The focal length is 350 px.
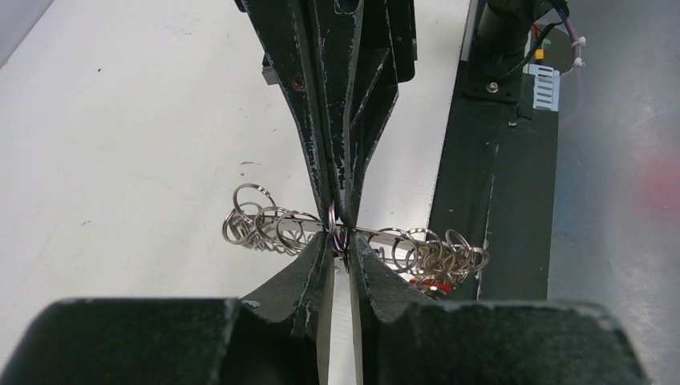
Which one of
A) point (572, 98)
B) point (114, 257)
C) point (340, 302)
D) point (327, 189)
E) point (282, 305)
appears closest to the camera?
point (282, 305)

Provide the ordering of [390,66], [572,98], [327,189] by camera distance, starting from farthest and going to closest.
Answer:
[572,98]
[390,66]
[327,189]

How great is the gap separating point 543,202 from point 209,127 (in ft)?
1.34

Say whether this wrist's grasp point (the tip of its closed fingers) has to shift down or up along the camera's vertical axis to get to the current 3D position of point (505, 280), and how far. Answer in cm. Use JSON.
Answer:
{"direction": "down", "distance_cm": 6.7}

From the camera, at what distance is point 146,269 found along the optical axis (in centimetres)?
38.0

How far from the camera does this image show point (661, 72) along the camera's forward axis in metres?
0.43

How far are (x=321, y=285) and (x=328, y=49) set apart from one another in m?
0.07

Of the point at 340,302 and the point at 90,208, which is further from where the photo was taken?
the point at 90,208

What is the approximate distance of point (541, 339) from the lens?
31mm

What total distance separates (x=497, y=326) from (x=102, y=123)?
555 mm

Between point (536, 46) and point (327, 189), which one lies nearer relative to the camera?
point (327, 189)

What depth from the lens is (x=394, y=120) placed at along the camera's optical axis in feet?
1.42

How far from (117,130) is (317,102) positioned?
447mm

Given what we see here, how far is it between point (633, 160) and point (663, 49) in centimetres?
17.9

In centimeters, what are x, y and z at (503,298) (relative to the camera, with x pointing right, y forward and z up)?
(15.9, 34.5, -10.2)

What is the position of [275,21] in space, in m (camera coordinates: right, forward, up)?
(-0.023, 0.115, 0.058)

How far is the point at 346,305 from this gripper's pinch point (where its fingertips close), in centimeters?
22.3

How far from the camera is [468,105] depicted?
0.43 metres

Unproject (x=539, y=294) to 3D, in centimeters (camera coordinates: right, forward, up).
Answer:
(19.4, 34.5, -9.8)

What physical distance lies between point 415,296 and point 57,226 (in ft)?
1.59

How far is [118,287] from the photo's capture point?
1.227 ft

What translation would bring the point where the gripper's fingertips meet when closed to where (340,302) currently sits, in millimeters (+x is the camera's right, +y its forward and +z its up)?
(-3, 205, -90)

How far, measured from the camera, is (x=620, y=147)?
15.77 inches

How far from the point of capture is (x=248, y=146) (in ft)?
1.41

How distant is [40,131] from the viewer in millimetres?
460

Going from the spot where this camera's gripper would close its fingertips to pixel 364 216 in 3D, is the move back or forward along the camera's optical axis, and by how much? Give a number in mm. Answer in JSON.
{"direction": "forward", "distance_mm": 239}

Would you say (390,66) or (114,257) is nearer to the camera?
(390,66)
